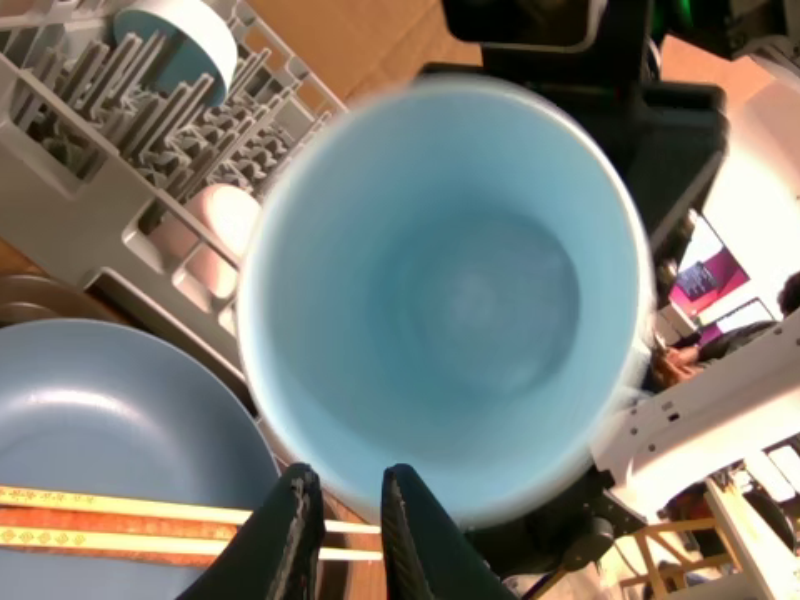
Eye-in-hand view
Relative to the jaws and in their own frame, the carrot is 0.146 m to the left, 0.120 m down and 0.101 m forward.
